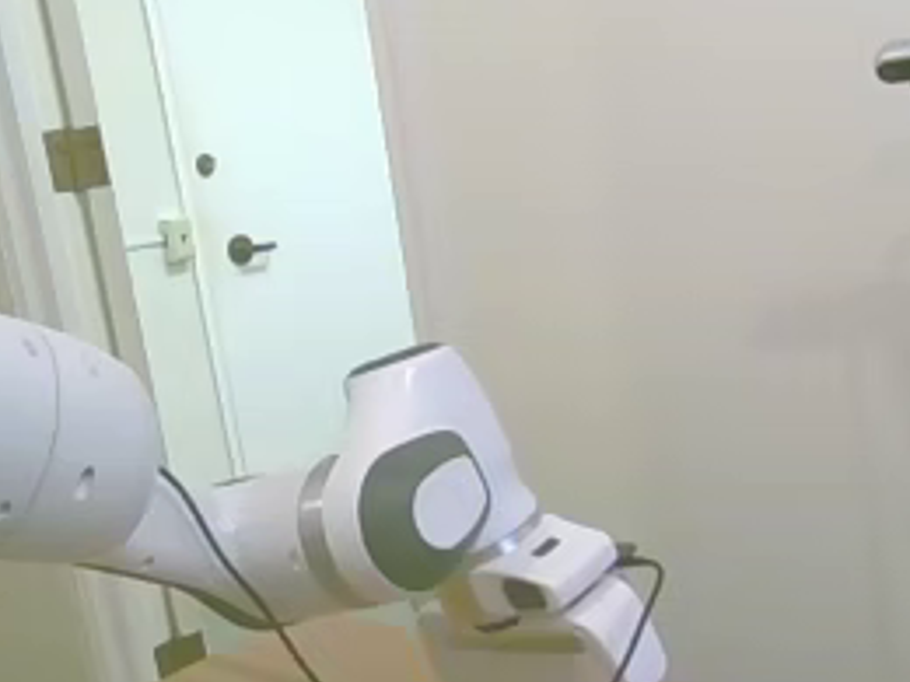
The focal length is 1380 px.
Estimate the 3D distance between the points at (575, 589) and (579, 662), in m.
0.061
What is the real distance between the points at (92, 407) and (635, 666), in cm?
38.8
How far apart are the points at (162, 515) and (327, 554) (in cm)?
9.6
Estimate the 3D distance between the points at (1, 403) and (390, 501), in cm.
25.1
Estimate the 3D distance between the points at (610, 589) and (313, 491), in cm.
19.7
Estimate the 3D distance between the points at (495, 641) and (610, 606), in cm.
11.3
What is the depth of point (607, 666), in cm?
85.9
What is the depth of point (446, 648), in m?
0.973
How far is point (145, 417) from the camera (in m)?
0.636
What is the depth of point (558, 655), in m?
0.889
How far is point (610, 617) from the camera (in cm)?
85.0
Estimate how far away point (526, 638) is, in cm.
90.6
